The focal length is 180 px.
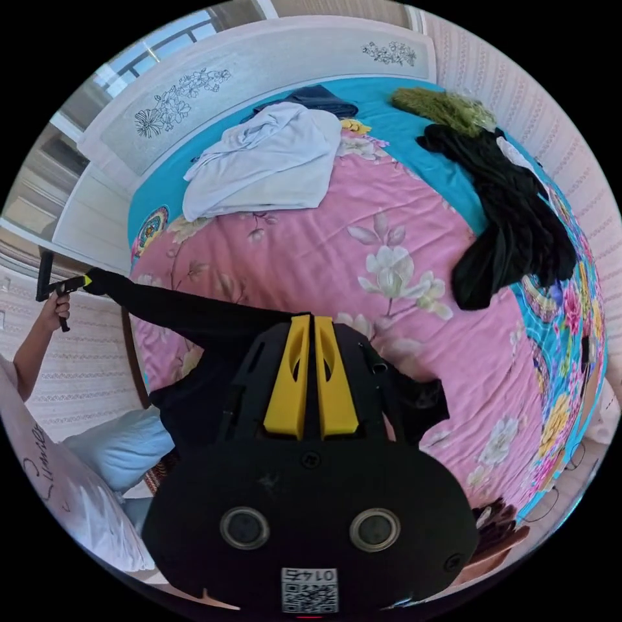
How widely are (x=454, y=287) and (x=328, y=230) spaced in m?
0.23

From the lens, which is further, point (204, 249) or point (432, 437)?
point (204, 249)

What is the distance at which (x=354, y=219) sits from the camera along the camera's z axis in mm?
278

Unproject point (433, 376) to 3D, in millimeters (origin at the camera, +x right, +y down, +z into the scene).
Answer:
(183, 87, 233)

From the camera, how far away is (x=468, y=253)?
23.7 cm

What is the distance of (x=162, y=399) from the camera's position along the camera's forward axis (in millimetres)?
295

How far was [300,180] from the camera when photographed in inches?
10.64

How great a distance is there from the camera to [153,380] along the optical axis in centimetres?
32.1

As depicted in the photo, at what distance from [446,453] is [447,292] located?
275 millimetres

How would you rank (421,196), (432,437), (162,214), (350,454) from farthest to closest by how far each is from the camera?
(162,214) → (421,196) → (432,437) → (350,454)

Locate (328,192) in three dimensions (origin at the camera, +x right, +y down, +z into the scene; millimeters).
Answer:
(29, -236, 294)

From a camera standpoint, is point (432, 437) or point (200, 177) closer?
point (432, 437)

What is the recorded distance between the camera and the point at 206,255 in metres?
0.32

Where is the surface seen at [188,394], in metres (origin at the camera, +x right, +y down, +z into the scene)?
(-0.239, 0.145, 0.285)

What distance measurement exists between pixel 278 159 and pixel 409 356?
0.40m

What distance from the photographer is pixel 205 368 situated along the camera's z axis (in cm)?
28.2

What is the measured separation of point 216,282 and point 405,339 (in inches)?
13.13

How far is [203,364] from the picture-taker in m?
0.28

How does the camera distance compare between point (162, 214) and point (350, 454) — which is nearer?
point (350, 454)

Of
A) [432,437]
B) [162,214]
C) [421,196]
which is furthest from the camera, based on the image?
[162,214]

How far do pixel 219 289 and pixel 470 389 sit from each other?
46.5 cm

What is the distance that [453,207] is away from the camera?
25.9 centimetres

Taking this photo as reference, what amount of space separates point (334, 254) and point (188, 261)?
0.997 feet
